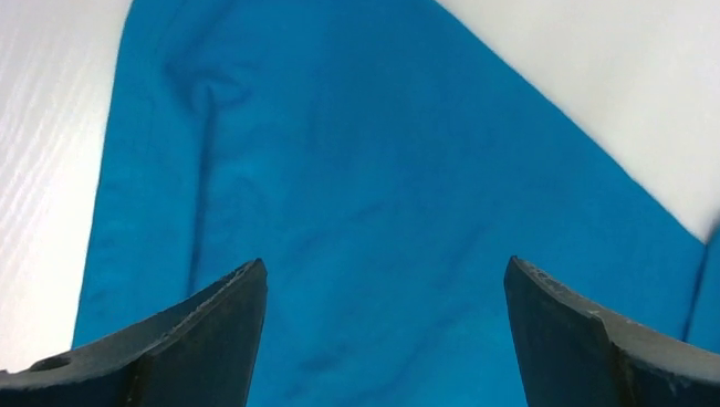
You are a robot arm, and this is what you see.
In camera coordinates, the spot at pixel (114, 260) has a depth of 23.2 cm.
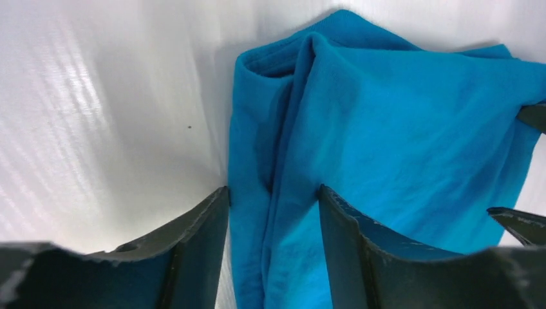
In camera coordinates, the spot at pixel (40, 15) has a depth of 9.1 cm.
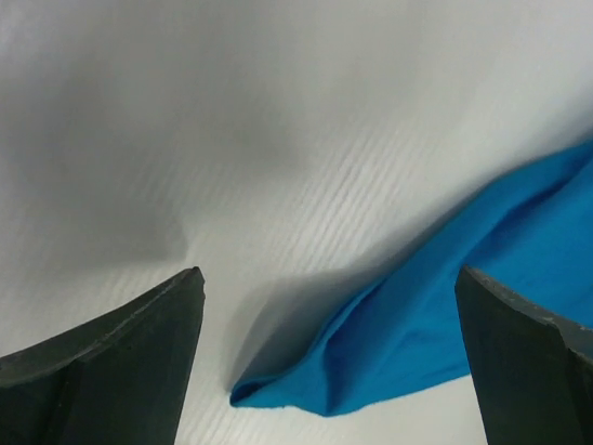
In camera coordinates, the spot at pixel (169, 348) has a depth of 11.7 cm.
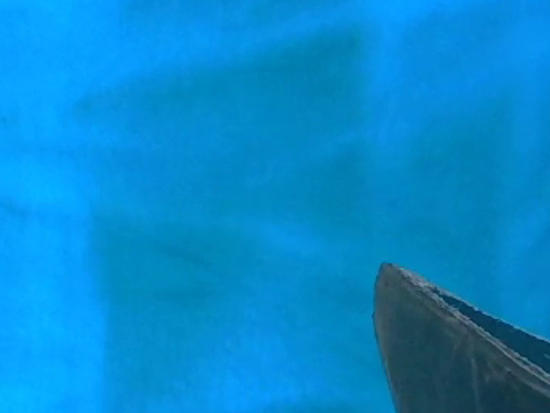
In camera coordinates, the spot at pixel (482, 278) has a depth of 18.3 cm.
